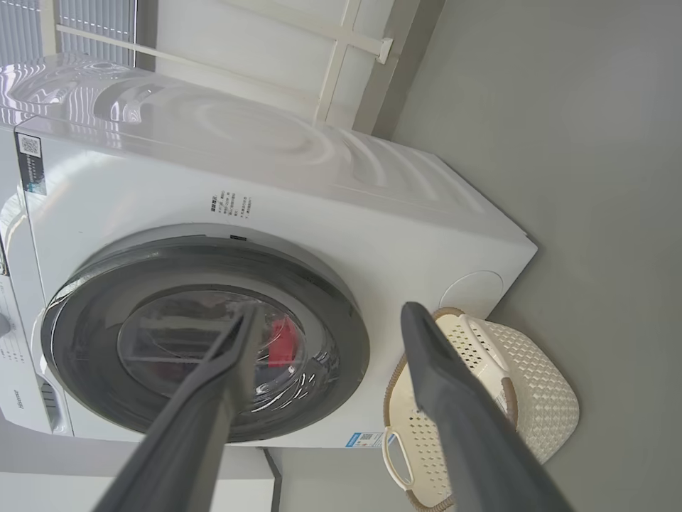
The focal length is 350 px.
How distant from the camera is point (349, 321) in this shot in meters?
0.447

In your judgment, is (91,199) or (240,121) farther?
(240,121)

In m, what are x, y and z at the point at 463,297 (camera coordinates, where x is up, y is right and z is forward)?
(-0.061, 0.180, 0.523)

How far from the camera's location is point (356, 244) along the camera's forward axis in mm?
450

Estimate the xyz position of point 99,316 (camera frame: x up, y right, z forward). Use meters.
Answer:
(-0.076, -0.306, 0.418)

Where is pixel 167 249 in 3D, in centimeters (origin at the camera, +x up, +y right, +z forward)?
(0.7, -19.7, 38.1)

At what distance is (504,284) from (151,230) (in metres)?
0.485

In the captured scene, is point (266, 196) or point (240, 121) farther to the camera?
point (240, 121)

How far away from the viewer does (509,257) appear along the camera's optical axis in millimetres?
489

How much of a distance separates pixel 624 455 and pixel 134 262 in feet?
1.983

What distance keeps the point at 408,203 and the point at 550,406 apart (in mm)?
283

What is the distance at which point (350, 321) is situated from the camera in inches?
17.67

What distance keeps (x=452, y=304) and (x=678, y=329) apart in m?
0.247

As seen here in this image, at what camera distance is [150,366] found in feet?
1.686

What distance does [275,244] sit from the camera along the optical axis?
1.354 ft

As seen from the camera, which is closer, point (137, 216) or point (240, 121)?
point (137, 216)

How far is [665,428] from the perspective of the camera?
0.374 metres

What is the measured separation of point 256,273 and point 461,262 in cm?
27.7

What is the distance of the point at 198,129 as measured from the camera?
1.534 feet

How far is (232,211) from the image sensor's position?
0.404m

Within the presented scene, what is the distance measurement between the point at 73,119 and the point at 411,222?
421 millimetres
